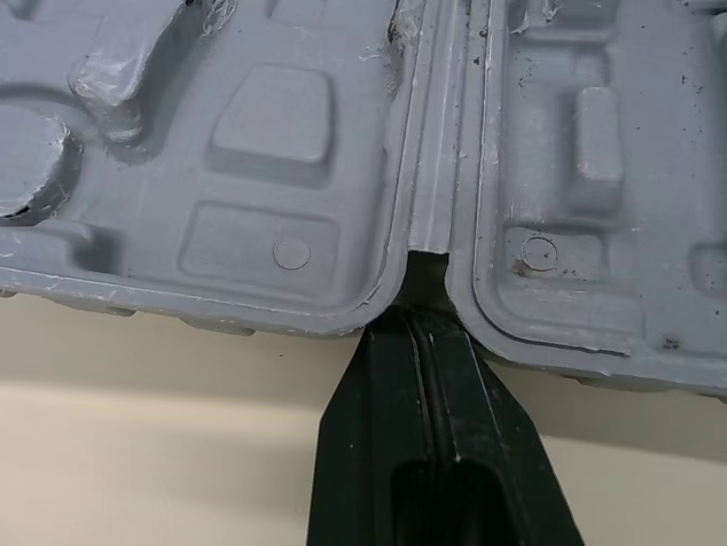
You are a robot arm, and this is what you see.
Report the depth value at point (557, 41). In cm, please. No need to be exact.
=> About 11 centimeters from the camera.
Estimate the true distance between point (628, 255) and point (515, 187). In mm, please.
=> Straight line: 28 millimeters.
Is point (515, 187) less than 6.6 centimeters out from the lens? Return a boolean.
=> False
